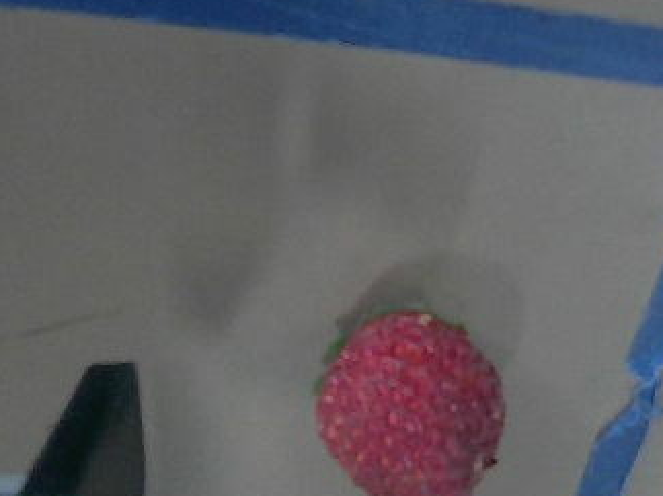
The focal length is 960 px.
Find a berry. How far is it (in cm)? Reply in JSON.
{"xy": [411, 410], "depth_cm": 14.8}
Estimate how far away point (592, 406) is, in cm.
18.3
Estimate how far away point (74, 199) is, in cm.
15.2
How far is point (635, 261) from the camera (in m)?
0.168
